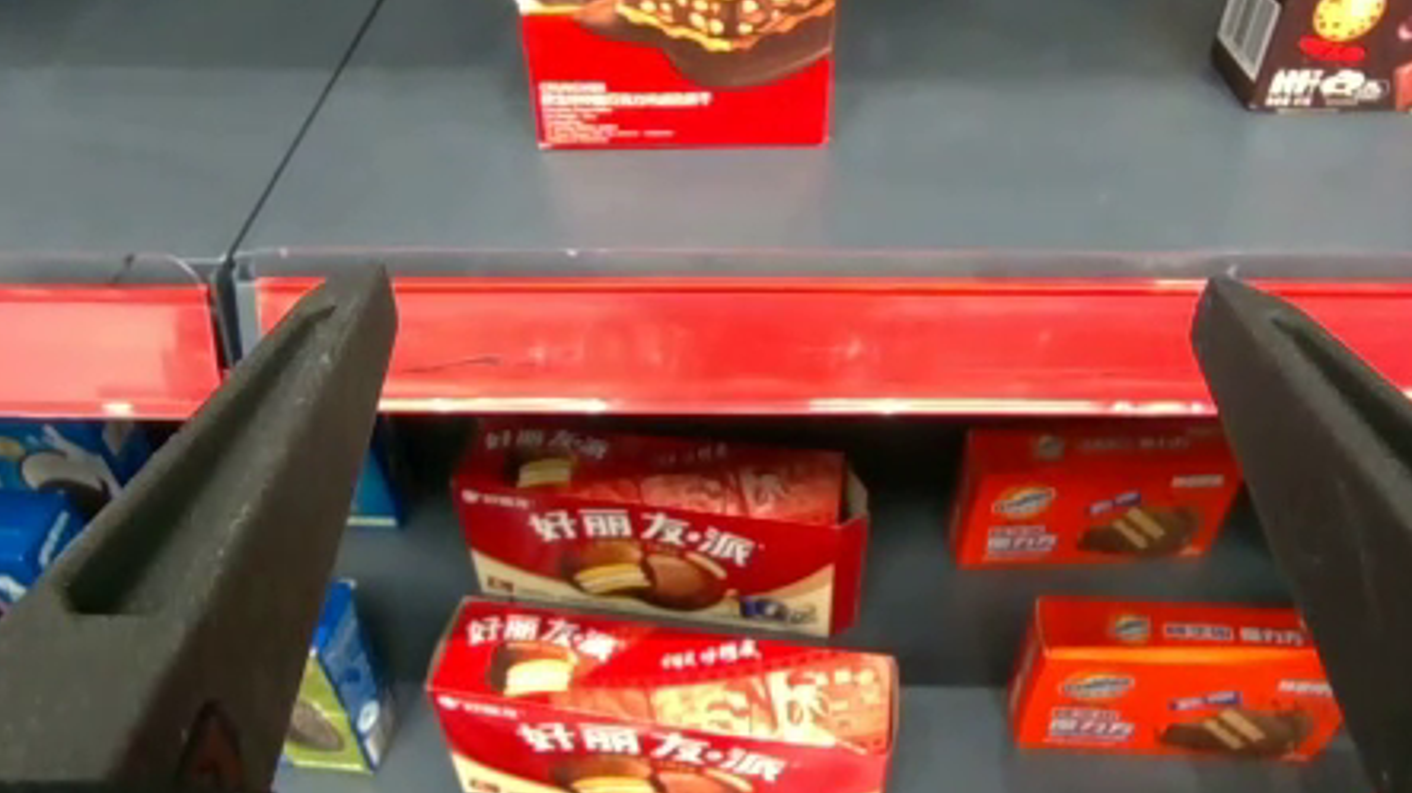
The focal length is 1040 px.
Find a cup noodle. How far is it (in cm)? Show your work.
Pixel: (702, 530)
Endpoints: (454, 498), (862, 549)
Size in the image = sqrt((862 - 454)^2 + (549 - 498)^2) = 411 px
Real size: about 24.5 cm
Depth = focal length * real size / size in the image = 1040 * 24.5 / 411 = 62.0 cm
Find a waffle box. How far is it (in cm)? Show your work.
Pixel: (616, 718)
Endpoints: (427, 688), (887, 758)
Size in the image = sqrt((887 - 427)^2 + (758 - 688)^2) = 465 px
Real size: about 23.2 cm
Depth = focal length * real size / size in the image = 1040 * 23.2 / 465 = 51.9 cm
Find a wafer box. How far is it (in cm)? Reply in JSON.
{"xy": [1149, 679], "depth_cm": 55.1}
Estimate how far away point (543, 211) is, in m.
0.32
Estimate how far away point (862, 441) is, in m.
0.79
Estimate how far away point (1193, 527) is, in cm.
68.2
